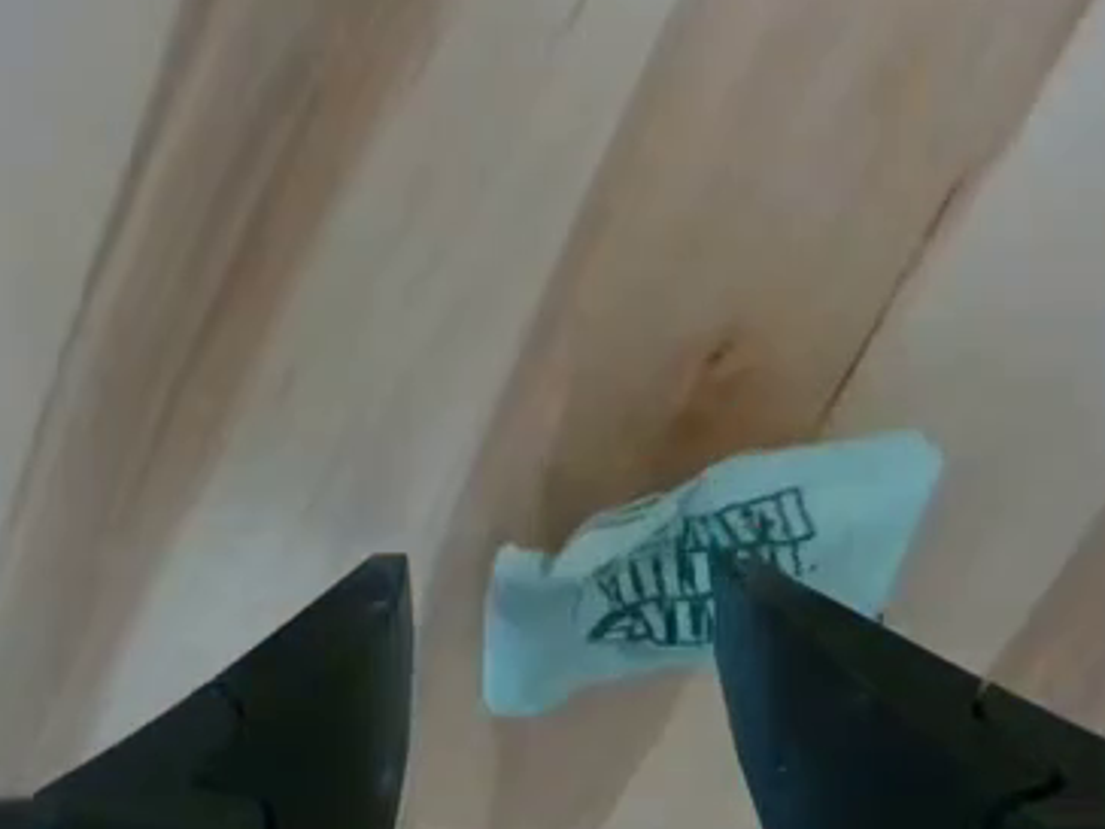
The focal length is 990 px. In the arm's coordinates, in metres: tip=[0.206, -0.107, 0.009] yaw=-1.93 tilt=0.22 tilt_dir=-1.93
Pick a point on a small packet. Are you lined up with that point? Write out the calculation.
Small packet: pixel (812, 508)
Spot straight below the gripper: (560, 582)
Offset right in the image ~ 0.028 m
Offset up in the image ~ 0.008 m
Image right, in the arm's axes = (cos(yaw), sin(yaw)) = (cos(-1.93), sin(-1.93)) = (-0.352, -0.936)
Image up, in the arm's axes = (-sin(yaw), cos(yaw)) = (0.936, -0.352)
Move = offset right * image right + offset up * image up = 0.028 * (-0.352, -0.936) + 0.008 * (0.936, -0.352) = (-0.002, -0.029) m
New position = tip + move = (0.206, -0.107) + (-0.002, -0.029) = (0.204, -0.136) m
Distance to move = sqrt((-0.002)**2 + (-0.029)**2) = 0.029 m
Lined up (within 0.02 m)? 0.029 >= 0.02, so no
